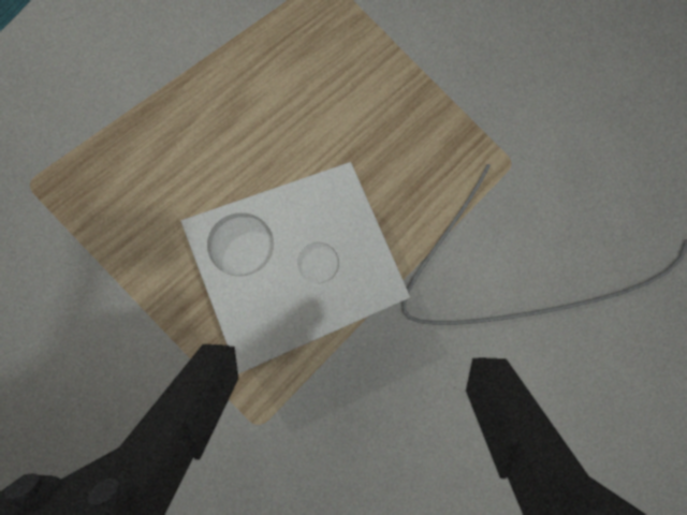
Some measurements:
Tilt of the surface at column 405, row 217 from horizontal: 0°
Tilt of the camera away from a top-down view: 12°
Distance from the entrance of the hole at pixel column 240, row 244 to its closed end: 1 centimeter
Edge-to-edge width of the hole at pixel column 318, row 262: 3 centimeters
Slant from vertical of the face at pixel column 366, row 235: 90°
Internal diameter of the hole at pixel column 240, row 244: 5 centimeters
